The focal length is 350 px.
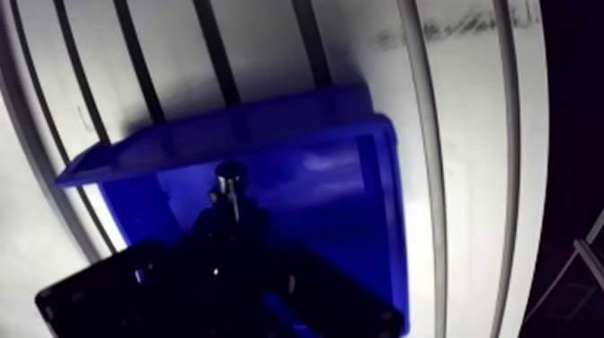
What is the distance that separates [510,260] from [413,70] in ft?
0.496

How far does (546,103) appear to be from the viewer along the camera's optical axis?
0.499 ft

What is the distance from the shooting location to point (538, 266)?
1.290m

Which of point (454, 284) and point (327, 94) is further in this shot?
point (454, 284)

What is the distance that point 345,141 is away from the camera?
18.1 centimetres

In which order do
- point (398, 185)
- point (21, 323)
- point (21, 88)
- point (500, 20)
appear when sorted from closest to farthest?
point (398, 185) < point (500, 20) < point (21, 88) < point (21, 323)

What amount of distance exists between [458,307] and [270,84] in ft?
0.673

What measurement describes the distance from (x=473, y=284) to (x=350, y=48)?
179 mm

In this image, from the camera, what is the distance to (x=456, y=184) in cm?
18.3

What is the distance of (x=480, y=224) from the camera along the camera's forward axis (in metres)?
0.191

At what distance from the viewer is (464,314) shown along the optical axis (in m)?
0.228

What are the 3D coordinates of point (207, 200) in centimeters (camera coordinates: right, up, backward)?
(-5.7, -1.4, -21.1)

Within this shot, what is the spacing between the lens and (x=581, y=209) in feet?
3.668

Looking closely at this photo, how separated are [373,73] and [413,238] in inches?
4.09

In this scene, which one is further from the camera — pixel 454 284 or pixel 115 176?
pixel 454 284

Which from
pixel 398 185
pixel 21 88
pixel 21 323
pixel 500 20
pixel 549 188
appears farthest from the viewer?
pixel 549 188

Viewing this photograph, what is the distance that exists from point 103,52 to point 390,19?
0.547ft

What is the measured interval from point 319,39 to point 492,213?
0.474 ft

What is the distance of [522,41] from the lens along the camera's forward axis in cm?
14.0

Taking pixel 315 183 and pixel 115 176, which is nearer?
pixel 115 176

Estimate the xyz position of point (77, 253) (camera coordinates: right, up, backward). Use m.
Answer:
(-0.194, -0.066, -0.252)

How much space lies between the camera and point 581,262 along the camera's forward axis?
1245 millimetres

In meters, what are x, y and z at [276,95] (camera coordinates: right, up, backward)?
(-0.012, 0.043, -0.177)
